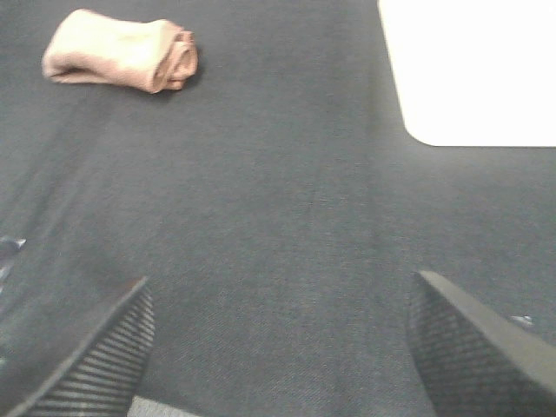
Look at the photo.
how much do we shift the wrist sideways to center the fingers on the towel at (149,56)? 133 millimetres to the left
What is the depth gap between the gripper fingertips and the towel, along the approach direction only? about 405 millimetres
